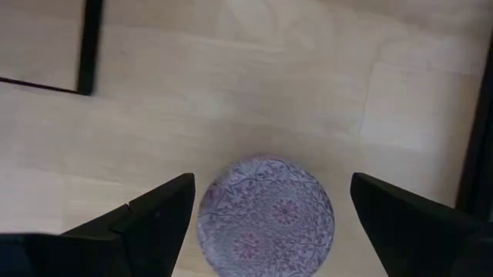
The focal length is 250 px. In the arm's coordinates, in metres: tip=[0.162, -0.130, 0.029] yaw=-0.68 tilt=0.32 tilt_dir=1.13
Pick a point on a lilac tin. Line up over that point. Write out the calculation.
Lilac tin: pixel (265, 209)
Going straight down, the gripper lands at: (271, 179)
Offset right in the picture ≈ -0.003 m
Offset up in the picture ≈ -0.015 m
Picture right, in the arm's axes = (cos(yaw), sin(yaw)) = (cos(-0.68), sin(-0.68)) = (0.778, -0.629)
Picture up, in the arm's axes = (-sin(yaw), cos(yaw)) = (0.629, 0.778)
Move = offset right * picture right + offset up * picture up = -0.003 * (0.778, -0.629) + (-0.015) * (0.629, 0.778) = (-0.012, -0.010) m
Goal = tip + move = (0.162, -0.130) + (-0.012, -0.010) = (0.150, -0.140) m
Distance to move = sqrt((-0.012)^2 + (-0.010)^2) = 0.016 m
Lined up to begin with (within 0.02 m)? 0.016 < 0.02, so yes
